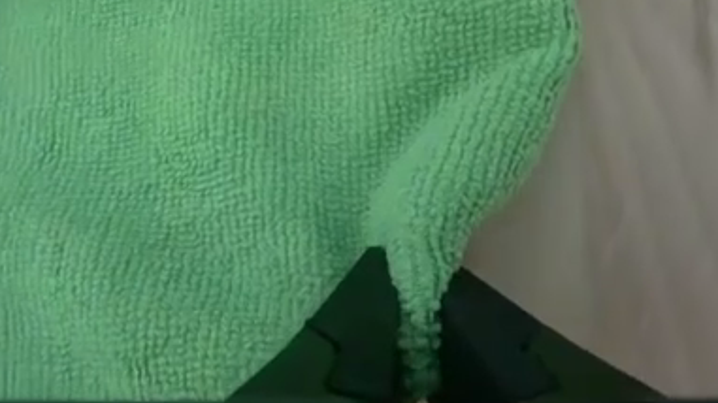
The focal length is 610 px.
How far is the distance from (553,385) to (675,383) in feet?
0.223

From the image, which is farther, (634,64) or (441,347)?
(634,64)

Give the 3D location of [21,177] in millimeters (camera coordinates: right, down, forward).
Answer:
(-80, -6, 142)

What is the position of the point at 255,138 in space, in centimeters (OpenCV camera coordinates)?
(-2.2, -1.4, 13.0)

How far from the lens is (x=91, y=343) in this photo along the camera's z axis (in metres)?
0.132

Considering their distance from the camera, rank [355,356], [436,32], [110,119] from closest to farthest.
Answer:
1. [355,356]
2. [436,32]
3. [110,119]

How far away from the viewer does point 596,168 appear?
122mm

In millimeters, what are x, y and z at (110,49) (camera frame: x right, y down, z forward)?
(-59, -36, 141)

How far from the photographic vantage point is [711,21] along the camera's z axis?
12.1cm

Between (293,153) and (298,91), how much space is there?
13 mm

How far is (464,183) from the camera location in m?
0.104

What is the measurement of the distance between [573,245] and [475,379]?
0.059 metres

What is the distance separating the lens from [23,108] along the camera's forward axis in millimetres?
145

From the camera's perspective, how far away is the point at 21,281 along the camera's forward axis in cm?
13.7

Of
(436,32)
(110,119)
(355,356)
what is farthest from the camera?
(110,119)

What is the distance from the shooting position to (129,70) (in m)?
0.140

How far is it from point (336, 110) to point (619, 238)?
6.1 centimetres

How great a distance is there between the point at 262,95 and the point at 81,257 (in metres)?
0.054

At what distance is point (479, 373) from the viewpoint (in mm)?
69

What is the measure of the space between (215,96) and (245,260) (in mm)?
37

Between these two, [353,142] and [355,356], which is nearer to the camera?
[355,356]

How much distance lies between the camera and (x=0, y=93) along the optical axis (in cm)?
14.7

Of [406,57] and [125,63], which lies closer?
[406,57]
